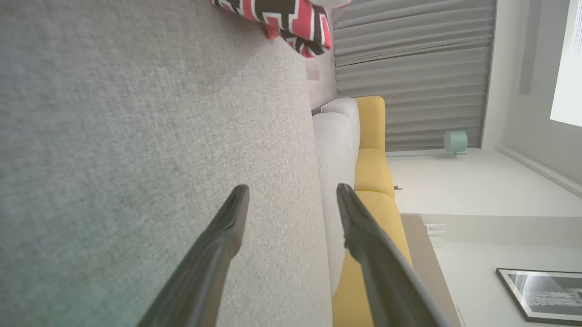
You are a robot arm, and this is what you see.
**Question:** What's the z-distance of pixel 247,225 from the camera, in metres? Round it. Number only.
**Answer:** 0.16

**Question:** Does the garment near 281,17 appear closer to the camera than pixel 474,200 in this picture?
**Answer:** Yes.

**Question:** Depth difference? pixel 416,81 vs. pixel 121,99. (in metres) Round it. Number only.
**Answer:** 3.08

**Question:** What's the distance to pixel 69,16 from the camera position, in metres? Round it. Number only.
**Answer:** 0.07

**Question:** How far into the scene is pixel 132,315, counting from the camera, in metres? Round it. Number only.
**Answer:** 0.09

**Question:** does pixel 468,56 sit further than 6.6 metres away from the lens
**Answer:** No.

